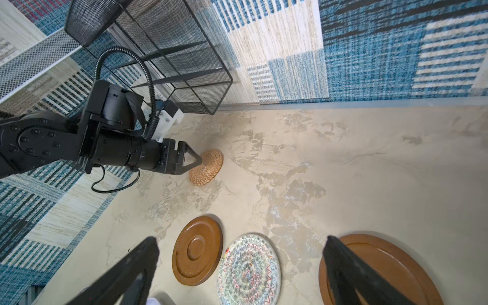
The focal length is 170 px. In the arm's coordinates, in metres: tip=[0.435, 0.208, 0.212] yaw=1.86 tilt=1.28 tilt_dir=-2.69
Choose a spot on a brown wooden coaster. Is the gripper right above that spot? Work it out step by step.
Brown wooden coaster: at (197, 251)
Spot straight below the gripper: (310, 296)
Gap right in the image ≈ -0.189 m
Gap up in the image ≈ 0.069 m
Image right, in the arm's axes = (cos(yaw), sin(yaw)) = (cos(1.86), sin(1.86)) = (-0.285, 0.958)
Image up, in the arm's axes = (-sin(yaw), cos(yaw)) = (-0.958, -0.285)
Move = gap right · image right + gap up · image up = -0.189 · (-0.285, 0.958) + 0.069 · (-0.958, -0.285) = (-0.012, -0.201) m
Goal = tip + move = (0.435, 0.208) + (-0.012, -0.201) = (0.423, 0.007) m
Length of the move = √((-0.012)² + (-0.201)²) = 0.201 m
Lined up (within 0.02 m)? 0.201 ≥ 0.02, so no
